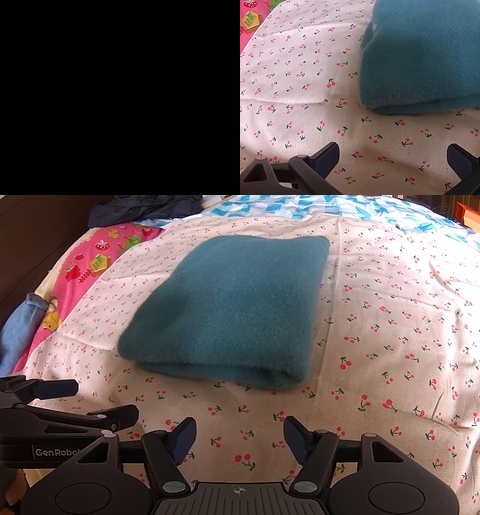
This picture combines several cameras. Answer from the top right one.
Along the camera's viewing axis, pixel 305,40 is 38.1 centimeters out.
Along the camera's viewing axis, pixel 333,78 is 27.9 centimeters out.
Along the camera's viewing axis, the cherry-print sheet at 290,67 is 33.7 centimeters out.
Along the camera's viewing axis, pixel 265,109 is 28.4 centimeters out.
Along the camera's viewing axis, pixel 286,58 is 35.8 centimeters out.
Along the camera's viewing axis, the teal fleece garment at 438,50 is 20.7 centimeters out.
